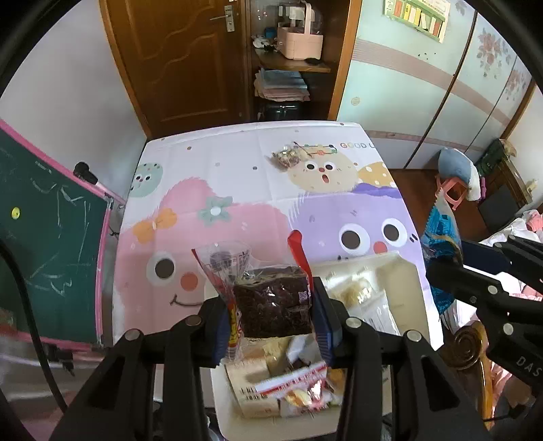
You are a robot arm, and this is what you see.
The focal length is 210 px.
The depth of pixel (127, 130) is 1.09 meters.
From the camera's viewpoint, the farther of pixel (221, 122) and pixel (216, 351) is pixel (221, 122).
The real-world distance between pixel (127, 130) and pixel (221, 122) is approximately 0.72 meters.
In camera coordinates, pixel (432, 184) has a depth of 1.35 meters.
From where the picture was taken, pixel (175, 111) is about 1.27 meters away.
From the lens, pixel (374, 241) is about 0.38 meters away.
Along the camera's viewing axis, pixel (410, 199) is 1.27 meters out.
